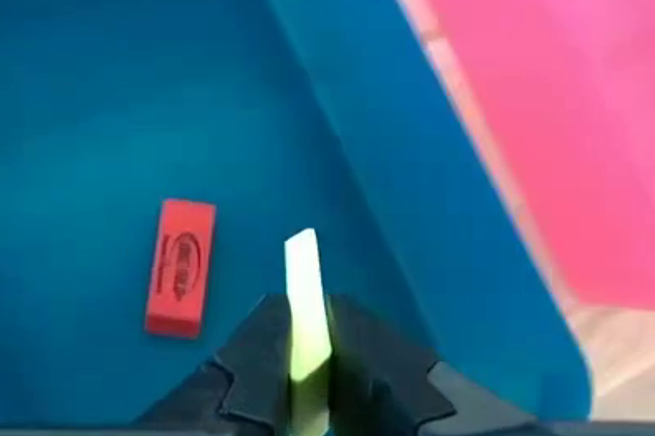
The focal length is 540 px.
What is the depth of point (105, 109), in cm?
21.8
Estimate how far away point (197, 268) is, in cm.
20.3
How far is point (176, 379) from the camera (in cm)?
20.2
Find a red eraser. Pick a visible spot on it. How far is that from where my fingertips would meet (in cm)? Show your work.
Where the fingertips would meet: pixel (314, 319), depth: about 11.0 cm
Red eraser: pixel (179, 268), depth: about 20.2 cm
Ahead = object depth - fingertip depth = 20.2 - 11.0 = 9.2 cm
Right of the fingertips: about -4.2 cm
Down from the fingertips: about -0.3 cm
Distance = sqrt(ahead^2 + right^2 + down^2) = sqrt(9.2^2 + (-4.2)^2 + (-0.3)^2) = 10.1 cm
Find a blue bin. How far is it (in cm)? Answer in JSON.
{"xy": [9, 80], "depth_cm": 21.3}
